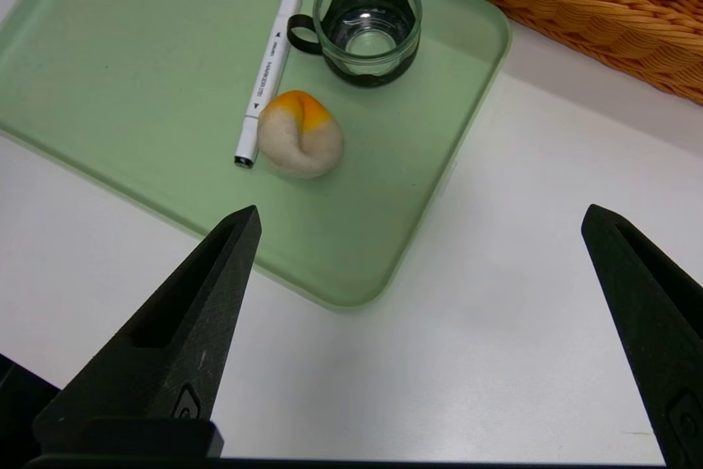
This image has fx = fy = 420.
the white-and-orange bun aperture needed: 60 millimetres
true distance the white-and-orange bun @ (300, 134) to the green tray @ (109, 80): 184 millimetres
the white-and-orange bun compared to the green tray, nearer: the white-and-orange bun
